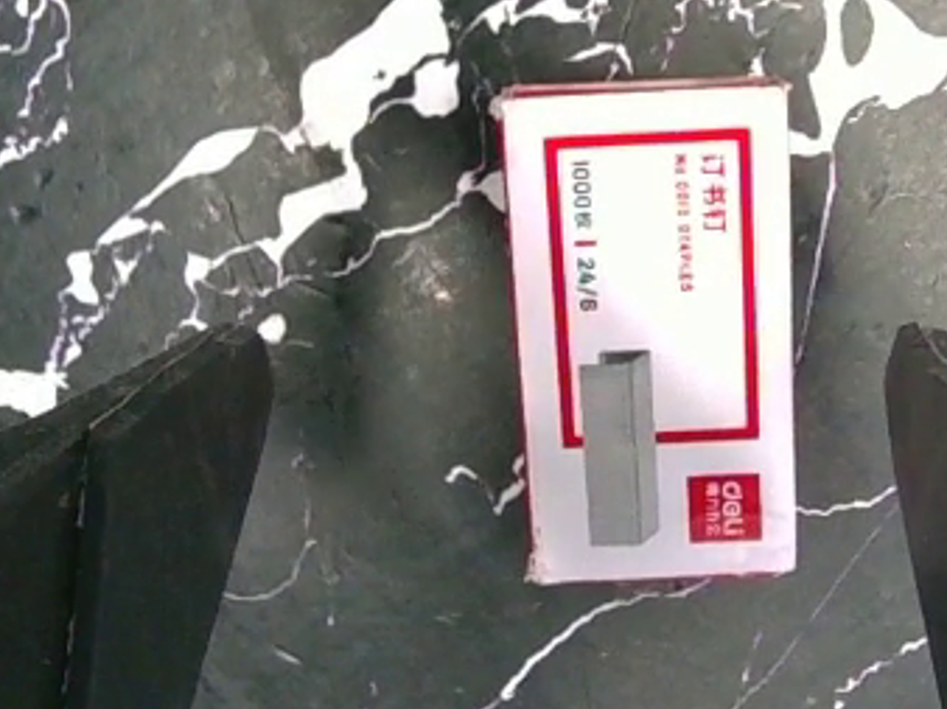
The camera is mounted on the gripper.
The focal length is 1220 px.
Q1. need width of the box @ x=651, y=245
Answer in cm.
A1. roughly 3.7 cm

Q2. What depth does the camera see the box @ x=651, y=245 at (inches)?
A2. roughly 6.3 in

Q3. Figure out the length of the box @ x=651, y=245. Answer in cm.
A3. roughly 6.9 cm

